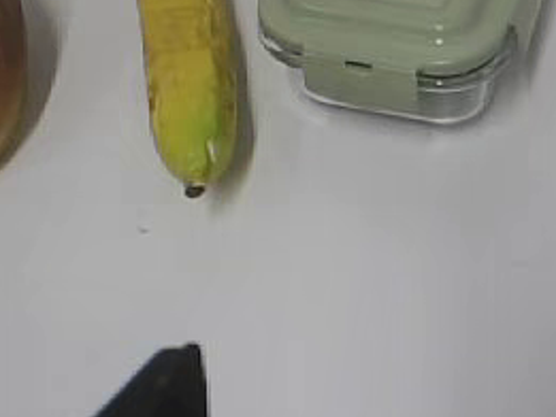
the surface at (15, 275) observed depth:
16.9 in
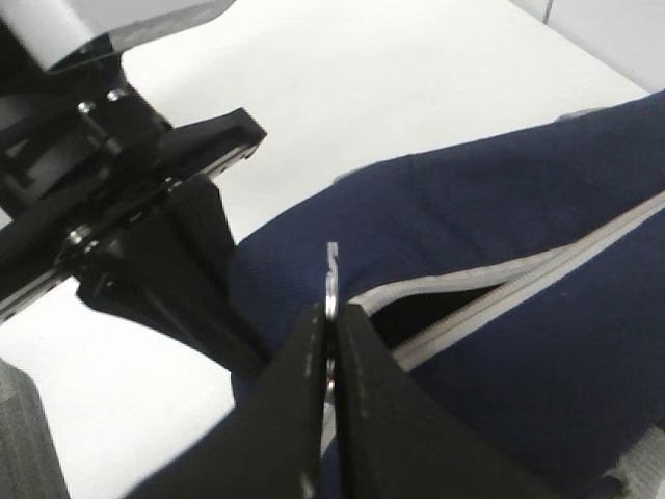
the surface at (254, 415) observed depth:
2.9 in
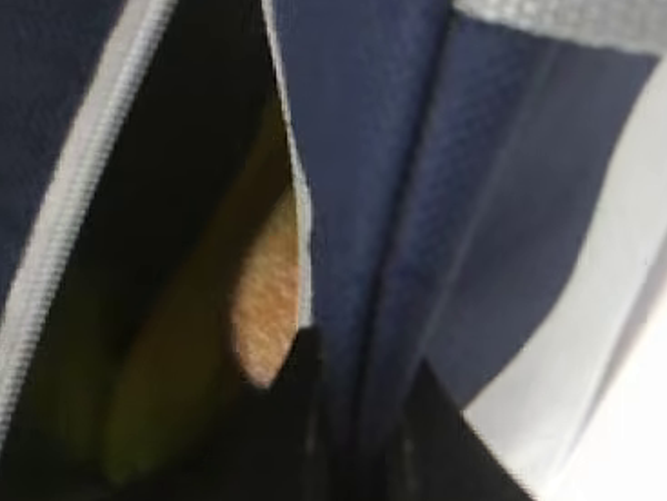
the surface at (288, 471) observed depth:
3.3 in
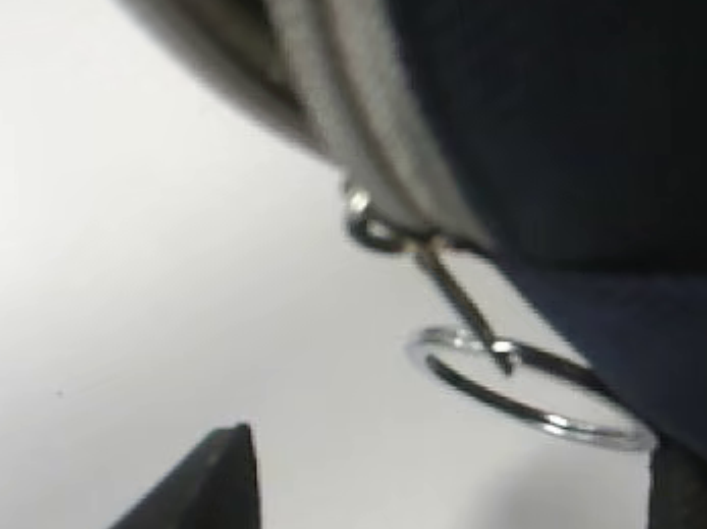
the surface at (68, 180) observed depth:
10.2 in
